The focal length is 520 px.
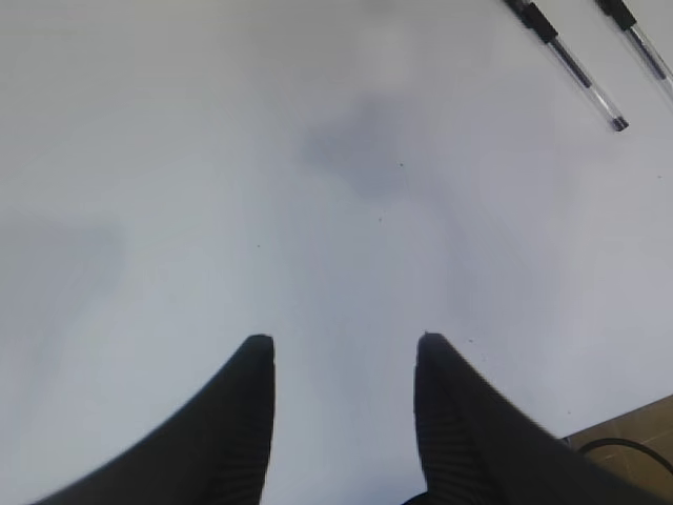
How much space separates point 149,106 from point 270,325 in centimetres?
15.7

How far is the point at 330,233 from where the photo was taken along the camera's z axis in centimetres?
33.7

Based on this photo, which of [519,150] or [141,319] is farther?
[519,150]

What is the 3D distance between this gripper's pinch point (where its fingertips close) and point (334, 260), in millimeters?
215

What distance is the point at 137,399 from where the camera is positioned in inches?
12.11

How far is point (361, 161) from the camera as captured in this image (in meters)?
0.345

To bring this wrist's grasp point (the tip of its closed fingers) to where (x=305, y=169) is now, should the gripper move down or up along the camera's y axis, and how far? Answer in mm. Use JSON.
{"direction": "up", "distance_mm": 75}

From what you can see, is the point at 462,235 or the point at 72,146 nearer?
the point at 72,146

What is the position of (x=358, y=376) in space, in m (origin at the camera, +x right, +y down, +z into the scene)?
(0.013, 0.089, 0.330)

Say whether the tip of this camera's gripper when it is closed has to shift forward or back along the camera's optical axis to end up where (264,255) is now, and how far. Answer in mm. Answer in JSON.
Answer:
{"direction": "forward", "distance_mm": 208}

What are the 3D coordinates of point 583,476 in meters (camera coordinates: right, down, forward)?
(0.031, 0.031, 0.066)

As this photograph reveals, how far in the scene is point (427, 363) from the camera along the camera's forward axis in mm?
104

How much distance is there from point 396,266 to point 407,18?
0.567 ft

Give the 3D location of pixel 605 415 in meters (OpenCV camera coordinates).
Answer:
(0.181, 0.121, 0.353)

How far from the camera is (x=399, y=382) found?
333 millimetres

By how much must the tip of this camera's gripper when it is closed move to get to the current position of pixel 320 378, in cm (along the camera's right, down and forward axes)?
(-1.3, 5.8, 20.5)

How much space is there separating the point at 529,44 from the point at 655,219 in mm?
155

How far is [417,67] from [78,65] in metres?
0.219

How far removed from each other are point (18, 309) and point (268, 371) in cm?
25.9

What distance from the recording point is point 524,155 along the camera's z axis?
365 millimetres

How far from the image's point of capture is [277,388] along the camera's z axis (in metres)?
0.321

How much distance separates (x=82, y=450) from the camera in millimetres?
300

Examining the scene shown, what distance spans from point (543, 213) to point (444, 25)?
0.148 meters

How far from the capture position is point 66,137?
31.7cm

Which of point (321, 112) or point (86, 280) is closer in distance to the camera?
point (86, 280)
